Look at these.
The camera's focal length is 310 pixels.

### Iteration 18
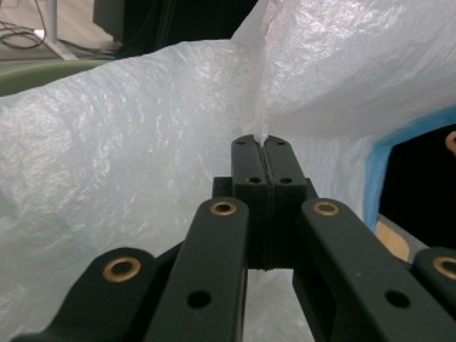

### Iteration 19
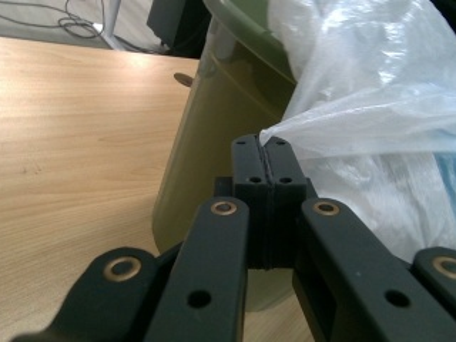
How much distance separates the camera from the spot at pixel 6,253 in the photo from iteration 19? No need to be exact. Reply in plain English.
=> Looking through the camera, the spot at pixel 6,253 in the photo from iteration 19 is about 21 cm away.
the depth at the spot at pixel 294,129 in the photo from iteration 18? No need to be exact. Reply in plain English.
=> The distance between the lens and the spot at pixel 294,129 in the photo from iteration 18 is 13 cm.
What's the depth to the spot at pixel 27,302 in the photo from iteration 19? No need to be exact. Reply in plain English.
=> In camera coordinates, the spot at pixel 27,302 in the photo from iteration 19 has a depth of 20 cm.
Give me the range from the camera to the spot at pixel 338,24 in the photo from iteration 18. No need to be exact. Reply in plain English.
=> The estimated depth of the spot at pixel 338,24 in the photo from iteration 18 from the camera is 13 cm.
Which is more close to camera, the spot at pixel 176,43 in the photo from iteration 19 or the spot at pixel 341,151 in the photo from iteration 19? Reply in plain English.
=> Measured from the camera, the closer of the spot at pixel 176,43 in the photo from iteration 19 and the spot at pixel 341,151 in the photo from iteration 19 is the spot at pixel 341,151 in the photo from iteration 19.
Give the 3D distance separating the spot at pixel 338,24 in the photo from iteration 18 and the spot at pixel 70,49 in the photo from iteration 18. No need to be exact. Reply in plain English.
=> Between the spot at pixel 338,24 in the photo from iteration 18 and the spot at pixel 70,49 in the photo from iteration 18, the distance is 209 cm.
